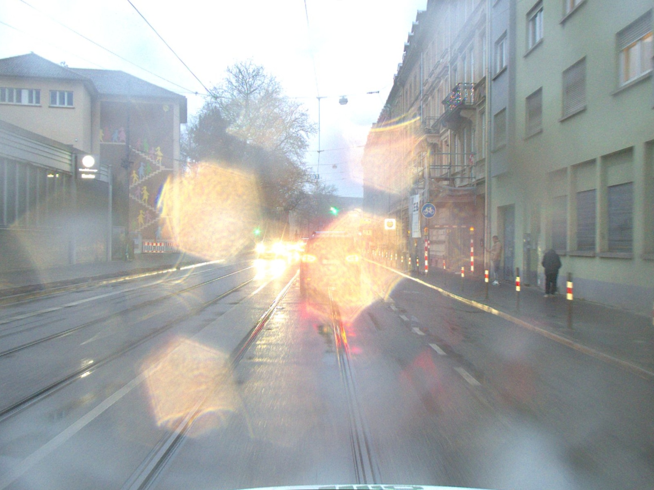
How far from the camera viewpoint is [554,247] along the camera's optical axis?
60.7 feet

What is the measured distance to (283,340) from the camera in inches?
403

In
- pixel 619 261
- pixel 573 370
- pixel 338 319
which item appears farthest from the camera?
pixel 338 319

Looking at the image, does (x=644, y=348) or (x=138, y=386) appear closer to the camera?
(x=138, y=386)

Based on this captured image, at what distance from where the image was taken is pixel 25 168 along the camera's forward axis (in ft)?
95.7

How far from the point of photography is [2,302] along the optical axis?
16.2 meters

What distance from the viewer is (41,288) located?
20.6 metres

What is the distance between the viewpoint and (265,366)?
822 cm

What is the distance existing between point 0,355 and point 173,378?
2969 mm

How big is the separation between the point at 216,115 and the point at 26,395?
50.2 metres

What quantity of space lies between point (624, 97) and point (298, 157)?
3067 cm

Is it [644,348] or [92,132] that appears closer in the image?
[644,348]

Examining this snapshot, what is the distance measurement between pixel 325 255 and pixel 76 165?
20.8 meters

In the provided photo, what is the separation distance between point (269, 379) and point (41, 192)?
26.8 meters

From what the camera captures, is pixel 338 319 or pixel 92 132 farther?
pixel 92 132

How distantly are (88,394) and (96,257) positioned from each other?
33.4m

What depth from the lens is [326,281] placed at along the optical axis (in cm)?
1881

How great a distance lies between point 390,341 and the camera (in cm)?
1015

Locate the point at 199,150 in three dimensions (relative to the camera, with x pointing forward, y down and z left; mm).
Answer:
(56899, -7736, 10934)

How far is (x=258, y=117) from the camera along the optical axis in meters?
60.8

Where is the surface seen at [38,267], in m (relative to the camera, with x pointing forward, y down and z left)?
(30.35, 1.00, 13.17)

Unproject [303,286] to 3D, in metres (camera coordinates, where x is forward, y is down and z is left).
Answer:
(18.85, 1.13, 0.67)

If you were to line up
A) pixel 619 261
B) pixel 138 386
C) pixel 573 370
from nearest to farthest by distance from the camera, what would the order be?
pixel 138 386, pixel 573 370, pixel 619 261
